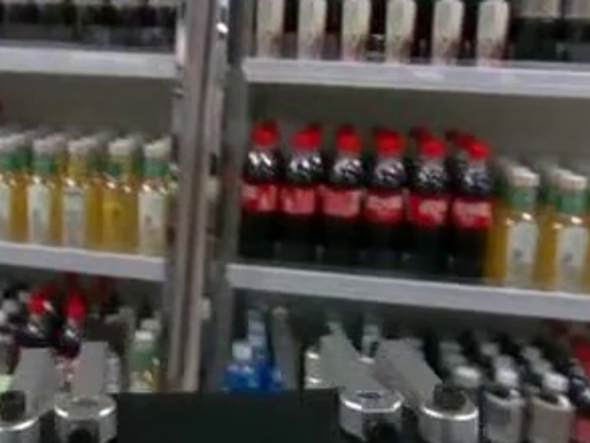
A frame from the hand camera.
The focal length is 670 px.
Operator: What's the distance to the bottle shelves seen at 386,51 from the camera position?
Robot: roughly 45.3 inches
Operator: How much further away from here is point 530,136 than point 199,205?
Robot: roughly 14.9 inches
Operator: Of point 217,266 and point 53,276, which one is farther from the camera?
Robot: point 53,276
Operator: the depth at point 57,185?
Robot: roughly 46.6 inches
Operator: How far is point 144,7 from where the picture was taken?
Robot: roughly 46.0 inches
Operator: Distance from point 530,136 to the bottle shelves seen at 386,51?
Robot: roughly 17.6 inches
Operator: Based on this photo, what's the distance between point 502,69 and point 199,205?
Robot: roughly 20.9 inches
